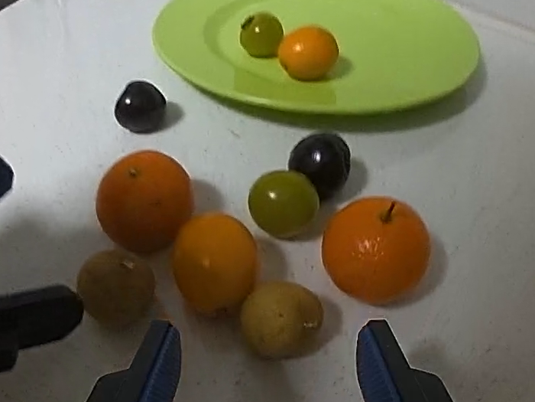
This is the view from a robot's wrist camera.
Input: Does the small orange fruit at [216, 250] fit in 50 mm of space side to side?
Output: Yes.
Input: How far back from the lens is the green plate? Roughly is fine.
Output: Roughly 287 mm.
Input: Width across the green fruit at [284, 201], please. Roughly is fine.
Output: Roughly 27 mm.
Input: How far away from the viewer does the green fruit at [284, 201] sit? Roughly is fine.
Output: Roughly 177 mm.
